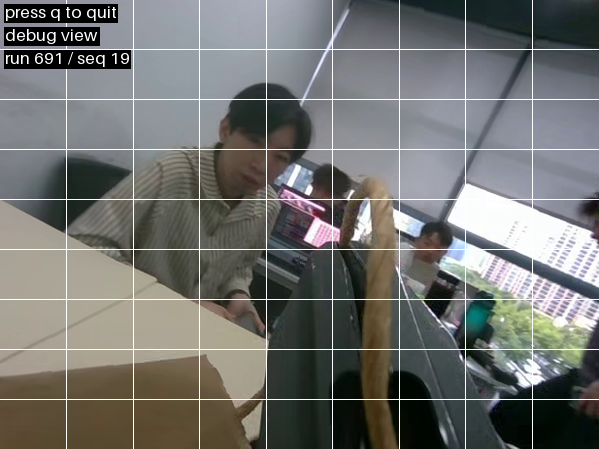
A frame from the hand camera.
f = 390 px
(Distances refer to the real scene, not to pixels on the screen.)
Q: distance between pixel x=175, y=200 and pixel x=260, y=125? Estimated: 267 mm.
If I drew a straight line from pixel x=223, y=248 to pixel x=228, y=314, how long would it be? roughly 162 mm
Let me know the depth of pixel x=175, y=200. Somewhere near 878 mm.
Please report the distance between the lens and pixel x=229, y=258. 977 mm or so.
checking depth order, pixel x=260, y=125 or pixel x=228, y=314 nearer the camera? pixel x=260, y=125
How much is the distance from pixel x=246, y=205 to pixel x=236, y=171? approx 122 mm
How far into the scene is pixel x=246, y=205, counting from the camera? Around 942 mm.
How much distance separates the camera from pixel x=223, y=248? Roughly 957 mm from the viewpoint.
